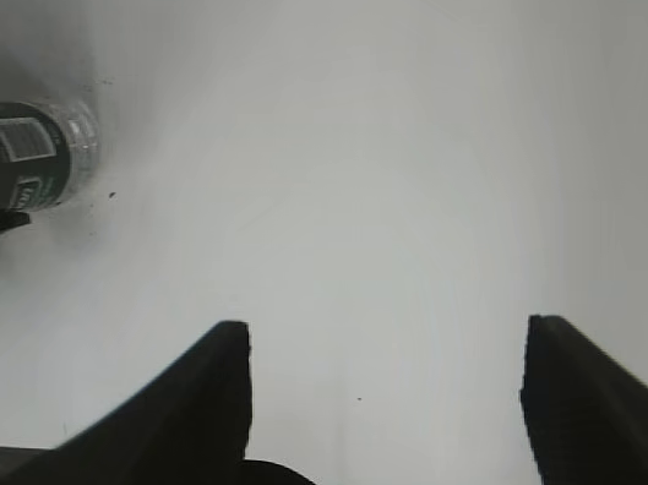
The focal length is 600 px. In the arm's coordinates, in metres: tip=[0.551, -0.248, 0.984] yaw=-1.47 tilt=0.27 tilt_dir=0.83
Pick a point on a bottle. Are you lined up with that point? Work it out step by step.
Bottle: pixel (47, 137)
Spot straight below the gripper: (452, 204)
Gap right in the picture ≈ -0.195 m
Gap up in the picture ≈ 0.035 m
Picture right, in the arm's axes = (cos(yaw), sin(yaw)) = (cos(-1.47), sin(-1.47)) = (0.101, -0.995)
Picture up, in the arm's axes = (-sin(yaw), cos(yaw)) = (0.995, 0.101)
Move = gap right * picture right + gap up * picture up = -0.195 * (0.101, -0.995) + 0.035 * (0.995, 0.101) = (0.015, 0.198) m
New position = tip + move = (0.551, -0.248) + (0.015, 0.198) = (0.566, -0.050) m
Distance to move = sqrt(0.015^2 + 0.198^2) = 0.199 m
Lined up (within 0.02 m)? 0.199 >= 0.02, so no
